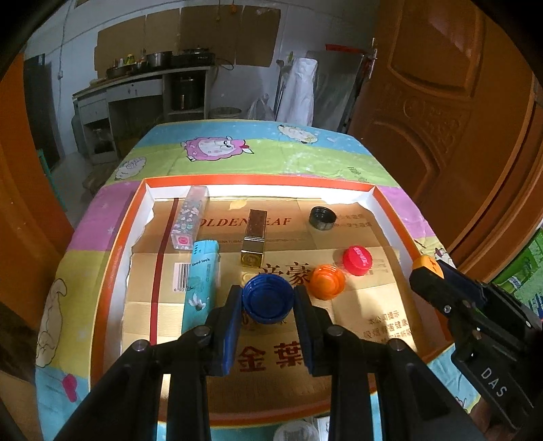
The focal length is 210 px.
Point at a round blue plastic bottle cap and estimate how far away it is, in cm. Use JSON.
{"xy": [268, 296], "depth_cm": 12.7}
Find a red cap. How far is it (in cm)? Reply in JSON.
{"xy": [357, 259], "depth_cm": 18.7}
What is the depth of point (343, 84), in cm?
106.6
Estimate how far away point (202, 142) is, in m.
0.350
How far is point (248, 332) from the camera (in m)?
0.145
